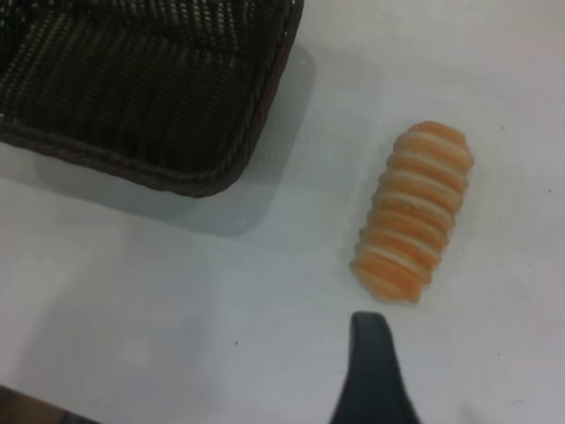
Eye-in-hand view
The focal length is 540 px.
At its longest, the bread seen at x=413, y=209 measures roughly 148 millimetres.
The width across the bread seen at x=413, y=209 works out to 63 millimetres.
